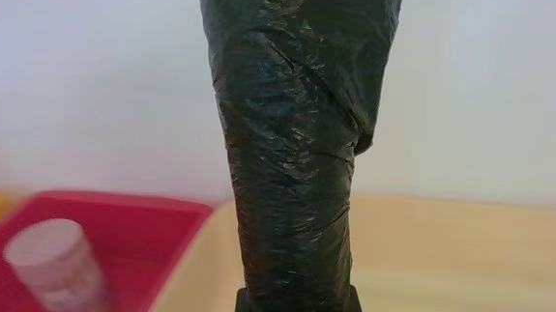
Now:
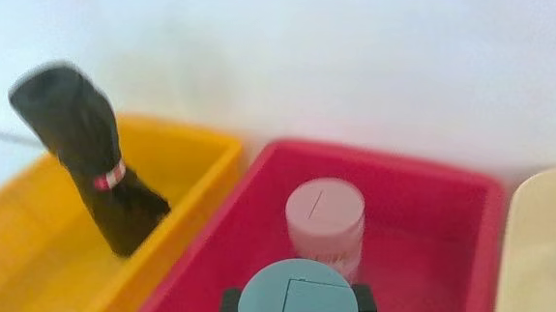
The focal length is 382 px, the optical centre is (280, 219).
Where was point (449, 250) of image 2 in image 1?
hidden
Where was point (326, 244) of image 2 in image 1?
[35, 275]
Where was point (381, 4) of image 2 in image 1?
[79, 72]
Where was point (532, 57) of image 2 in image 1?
[199, 108]
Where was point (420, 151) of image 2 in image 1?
[157, 190]
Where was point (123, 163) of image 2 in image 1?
out of view
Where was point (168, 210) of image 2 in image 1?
out of view
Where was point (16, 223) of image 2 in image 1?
out of view
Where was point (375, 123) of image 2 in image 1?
[114, 169]
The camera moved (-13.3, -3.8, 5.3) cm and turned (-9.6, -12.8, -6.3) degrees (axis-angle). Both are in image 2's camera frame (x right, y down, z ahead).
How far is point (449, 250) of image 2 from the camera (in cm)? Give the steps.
Same point in image 1: hidden, so can't triangulate
Estimated depth ≈ 30.1 cm
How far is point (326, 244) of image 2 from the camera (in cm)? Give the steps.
Same point in image 1: (35, 275)
Lens distortion: small
Without the rotation = (35, 275) rotated by (9.6, 12.8, 6.3) degrees = (142, 188)
Disparity in x = 142 - 326 = -184 px
Pixels from centre = 142 - 280 = -138 px
Depth = (focal length · move right - pixels from centre · move ahead) / disparity = (382 · (-13.3) - (-138) · 5.3) / (-184) = (-5080.6 - (-731.4)) / (-184) = -4349.2 / (-184) = 23.6 cm
